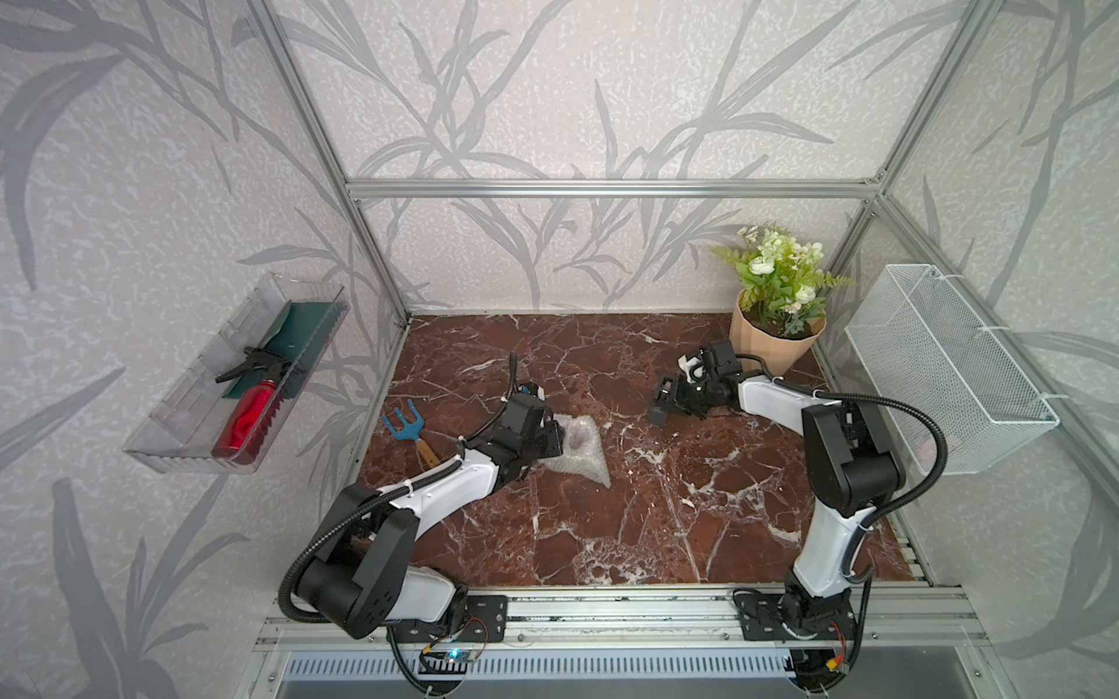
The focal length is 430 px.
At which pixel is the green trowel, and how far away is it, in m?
(295, 347), 0.727 m
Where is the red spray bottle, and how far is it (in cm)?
(242, 432), 57.3 cm
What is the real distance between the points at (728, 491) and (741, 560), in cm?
13.4
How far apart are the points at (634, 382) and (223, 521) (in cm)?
82.2
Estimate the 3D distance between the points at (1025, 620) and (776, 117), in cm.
96.3
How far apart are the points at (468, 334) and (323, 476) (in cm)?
47.7
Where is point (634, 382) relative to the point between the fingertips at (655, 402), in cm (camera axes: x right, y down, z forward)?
-3.8, -3.7, 9.7
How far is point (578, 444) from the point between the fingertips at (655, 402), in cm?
21.0
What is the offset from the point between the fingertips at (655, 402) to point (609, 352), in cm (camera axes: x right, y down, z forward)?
-9.7, -11.3, 16.0
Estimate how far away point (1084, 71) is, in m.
0.592
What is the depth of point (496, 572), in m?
0.803
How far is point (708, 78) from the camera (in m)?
0.818
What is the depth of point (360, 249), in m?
1.056
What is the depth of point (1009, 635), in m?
0.694
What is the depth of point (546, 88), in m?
0.825
